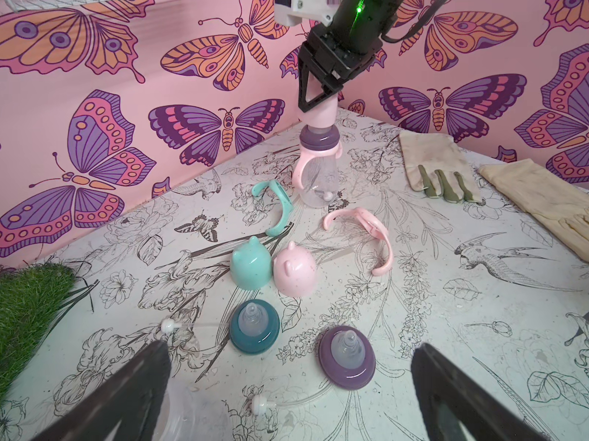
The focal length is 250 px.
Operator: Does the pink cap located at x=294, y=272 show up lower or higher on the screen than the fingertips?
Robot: Higher.
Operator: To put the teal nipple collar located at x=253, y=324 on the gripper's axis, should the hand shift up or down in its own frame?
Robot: down
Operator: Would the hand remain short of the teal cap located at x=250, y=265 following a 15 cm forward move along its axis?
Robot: Yes.
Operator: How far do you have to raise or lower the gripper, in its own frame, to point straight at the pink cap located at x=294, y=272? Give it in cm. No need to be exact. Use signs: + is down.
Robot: 14
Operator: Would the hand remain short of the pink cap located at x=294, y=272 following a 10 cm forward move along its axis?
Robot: Yes.
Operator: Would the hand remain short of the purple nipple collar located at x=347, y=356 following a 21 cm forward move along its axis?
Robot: No.
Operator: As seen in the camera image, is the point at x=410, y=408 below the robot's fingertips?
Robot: Yes.
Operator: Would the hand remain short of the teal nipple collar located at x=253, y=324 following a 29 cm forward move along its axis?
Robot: No.
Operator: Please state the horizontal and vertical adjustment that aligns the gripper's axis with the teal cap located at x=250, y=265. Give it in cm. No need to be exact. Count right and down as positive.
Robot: [-6, 14]
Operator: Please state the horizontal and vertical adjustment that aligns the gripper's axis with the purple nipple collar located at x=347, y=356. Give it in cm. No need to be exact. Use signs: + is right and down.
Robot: [6, 18]
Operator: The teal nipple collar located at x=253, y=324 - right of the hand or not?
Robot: No.
